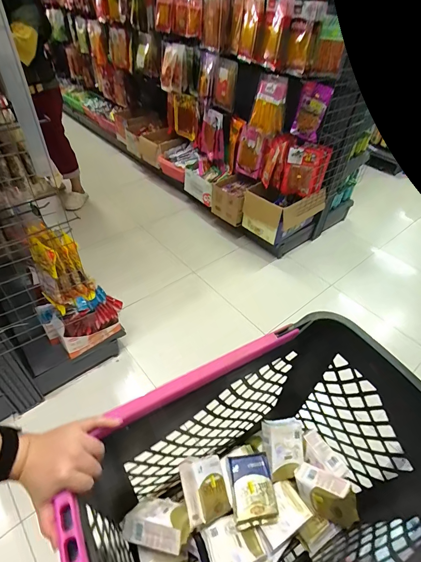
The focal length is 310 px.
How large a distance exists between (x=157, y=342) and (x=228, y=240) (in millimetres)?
1073

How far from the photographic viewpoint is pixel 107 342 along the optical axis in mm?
1377

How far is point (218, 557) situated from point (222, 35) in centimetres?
228.7

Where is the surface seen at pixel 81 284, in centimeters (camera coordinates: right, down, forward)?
(-45.0, 1.4, 109.6)

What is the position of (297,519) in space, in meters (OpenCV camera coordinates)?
(0.184, 0.503, 0.662)

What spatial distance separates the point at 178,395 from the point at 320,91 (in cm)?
159.7

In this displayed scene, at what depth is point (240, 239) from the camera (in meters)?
2.240

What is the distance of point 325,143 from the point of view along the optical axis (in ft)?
5.301

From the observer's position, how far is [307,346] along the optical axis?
64.8cm

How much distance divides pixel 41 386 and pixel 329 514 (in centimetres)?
109.4

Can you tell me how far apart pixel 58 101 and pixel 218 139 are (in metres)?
1.191

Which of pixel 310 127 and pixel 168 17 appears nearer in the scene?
pixel 310 127

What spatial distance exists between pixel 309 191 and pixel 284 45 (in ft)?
2.371

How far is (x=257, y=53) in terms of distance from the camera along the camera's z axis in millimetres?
1611

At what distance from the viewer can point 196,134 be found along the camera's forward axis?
2.353 m

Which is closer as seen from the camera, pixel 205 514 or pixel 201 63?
pixel 205 514

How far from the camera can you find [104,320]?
1306mm

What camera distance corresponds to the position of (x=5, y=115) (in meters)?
1.031

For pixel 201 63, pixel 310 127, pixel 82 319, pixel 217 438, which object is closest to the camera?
pixel 217 438

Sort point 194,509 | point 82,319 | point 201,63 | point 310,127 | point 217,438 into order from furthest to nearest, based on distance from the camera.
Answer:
point 201,63, point 310,127, point 82,319, point 217,438, point 194,509

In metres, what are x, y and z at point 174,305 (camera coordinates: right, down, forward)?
(-0.190, 0.130, 1.661)

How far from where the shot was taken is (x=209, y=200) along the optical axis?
2164 mm
